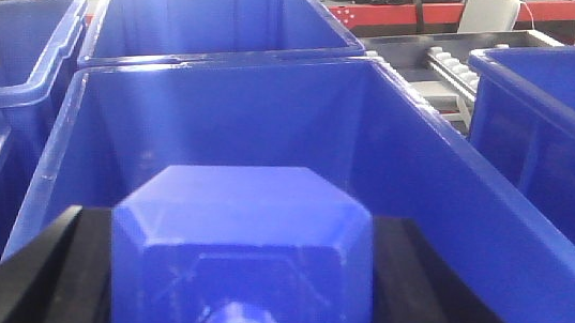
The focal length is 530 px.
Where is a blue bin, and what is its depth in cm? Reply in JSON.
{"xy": [173, 18], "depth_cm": 100.1}
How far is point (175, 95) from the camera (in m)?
0.612
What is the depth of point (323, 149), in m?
0.665
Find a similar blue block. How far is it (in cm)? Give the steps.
Pixel: (242, 264)
Endpoints: (113, 289), (371, 292)
Size in pixels = sqrt((371 - 113)^2 + (292 - 289)^2) = 258 px
Physical size ≈ 4.1 cm
Distance from the camera = focal length * physical size / size in pixels = 530 * 4.1 / 258 = 8.4 cm
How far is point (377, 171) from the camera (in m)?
0.602
